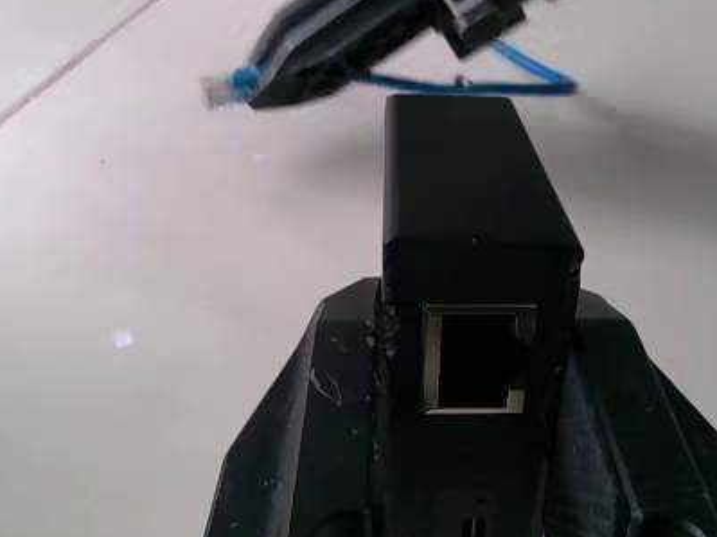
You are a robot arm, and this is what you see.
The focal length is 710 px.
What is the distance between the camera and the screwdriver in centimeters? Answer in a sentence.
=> I don't see the screwdriver anywhere in the frame.
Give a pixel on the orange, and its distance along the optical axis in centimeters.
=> The camera can't see the orange from here.
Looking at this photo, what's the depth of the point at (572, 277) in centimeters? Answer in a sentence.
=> The depth is 7.2 cm.
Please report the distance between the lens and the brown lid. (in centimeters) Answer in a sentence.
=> I can't spot any brown lid.
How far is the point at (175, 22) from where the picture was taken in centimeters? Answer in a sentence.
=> It's about 34.9 cm away.
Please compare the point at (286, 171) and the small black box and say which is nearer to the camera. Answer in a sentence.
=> I'd say the small black box.
